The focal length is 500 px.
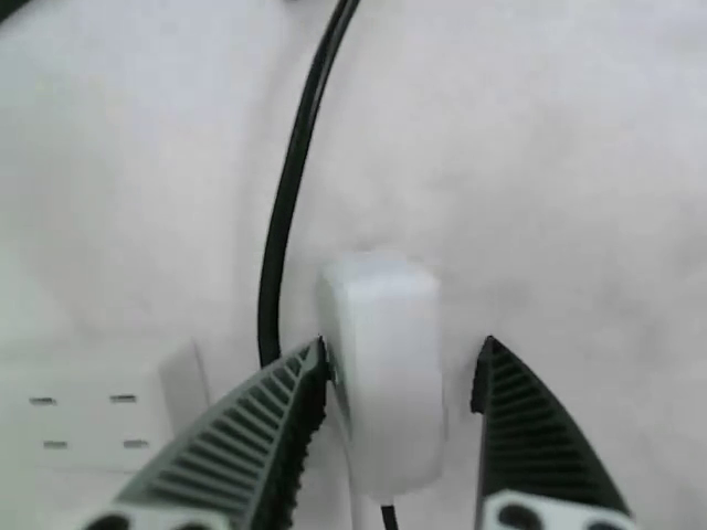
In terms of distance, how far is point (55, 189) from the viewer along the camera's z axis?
115 millimetres

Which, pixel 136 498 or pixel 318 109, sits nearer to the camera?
pixel 136 498

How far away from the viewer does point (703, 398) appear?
0.123 m

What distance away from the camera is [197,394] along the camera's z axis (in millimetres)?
128

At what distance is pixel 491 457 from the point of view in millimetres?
90

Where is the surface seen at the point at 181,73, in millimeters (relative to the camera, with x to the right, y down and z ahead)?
(-34, -39, 105)

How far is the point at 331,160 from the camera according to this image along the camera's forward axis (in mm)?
108

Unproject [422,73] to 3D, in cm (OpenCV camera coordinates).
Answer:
(1.6, -3.7, 10.2)

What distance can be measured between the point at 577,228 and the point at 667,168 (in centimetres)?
2.1

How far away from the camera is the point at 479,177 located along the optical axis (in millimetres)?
109

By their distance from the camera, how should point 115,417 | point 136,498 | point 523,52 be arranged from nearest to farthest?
point 136,498 → point 523,52 → point 115,417

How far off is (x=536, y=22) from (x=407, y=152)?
3.5 cm

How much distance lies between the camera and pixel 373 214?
113mm

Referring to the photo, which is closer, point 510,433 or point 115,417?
point 510,433

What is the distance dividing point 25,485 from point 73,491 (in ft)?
0.048

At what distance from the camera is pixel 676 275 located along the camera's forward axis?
114 mm

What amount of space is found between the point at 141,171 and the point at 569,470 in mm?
104

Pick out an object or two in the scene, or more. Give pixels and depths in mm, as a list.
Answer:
- white outlet block (94, 414): 122 mm
- white two-prong plug (381, 370): 102 mm
